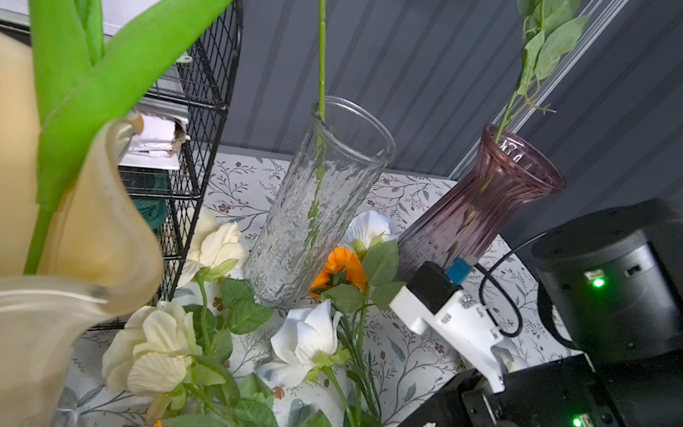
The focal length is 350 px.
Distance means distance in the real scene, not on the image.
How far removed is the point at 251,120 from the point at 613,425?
0.510m

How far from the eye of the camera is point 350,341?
0.367 m

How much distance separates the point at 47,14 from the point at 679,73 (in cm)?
77.6

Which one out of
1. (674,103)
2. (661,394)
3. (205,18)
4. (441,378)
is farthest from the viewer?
(674,103)

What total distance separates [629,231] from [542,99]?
650 mm

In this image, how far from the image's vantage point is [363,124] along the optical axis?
12.33 inches

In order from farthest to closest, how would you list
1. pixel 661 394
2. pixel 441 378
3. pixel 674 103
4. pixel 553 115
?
pixel 553 115
pixel 674 103
pixel 441 378
pixel 661 394

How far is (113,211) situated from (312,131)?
196mm

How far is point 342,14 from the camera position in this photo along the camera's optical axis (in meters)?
0.497

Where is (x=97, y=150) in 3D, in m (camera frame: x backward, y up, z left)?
(-0.099, 0.017, 0.072)

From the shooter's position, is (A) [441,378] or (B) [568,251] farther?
(A) [441,378]

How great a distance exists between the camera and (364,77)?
57.4cm

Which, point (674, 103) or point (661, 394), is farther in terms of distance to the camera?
point (674, 103)

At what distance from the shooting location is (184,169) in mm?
235

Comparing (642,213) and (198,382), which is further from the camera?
(198,382)

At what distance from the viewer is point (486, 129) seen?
37.8 cm

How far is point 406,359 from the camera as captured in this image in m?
0.404

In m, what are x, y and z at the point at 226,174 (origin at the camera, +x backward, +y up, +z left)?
(-0.477, 0.049, 0.160)

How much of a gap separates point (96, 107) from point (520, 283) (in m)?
0.676

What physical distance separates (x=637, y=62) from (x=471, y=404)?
0.665 metres

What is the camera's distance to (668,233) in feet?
0.569

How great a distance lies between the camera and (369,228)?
0.429 metres

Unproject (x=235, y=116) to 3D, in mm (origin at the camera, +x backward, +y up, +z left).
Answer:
(-528, 135, 162)
